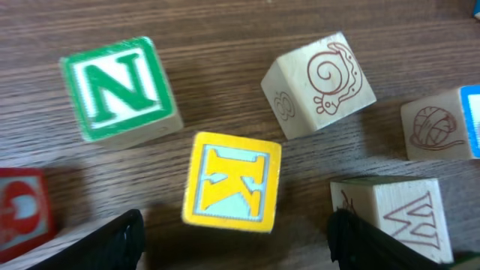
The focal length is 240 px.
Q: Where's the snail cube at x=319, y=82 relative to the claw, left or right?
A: right
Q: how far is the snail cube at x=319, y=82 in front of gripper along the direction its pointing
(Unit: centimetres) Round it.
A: 2 cm
